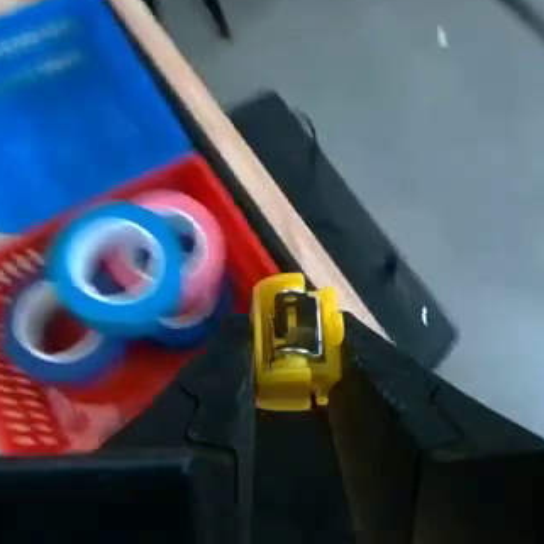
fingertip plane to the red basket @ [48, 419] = 14.0 centimetres.
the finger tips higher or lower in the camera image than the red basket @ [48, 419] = Higher.
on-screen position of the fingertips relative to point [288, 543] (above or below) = Above.
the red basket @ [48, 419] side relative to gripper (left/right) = Left.
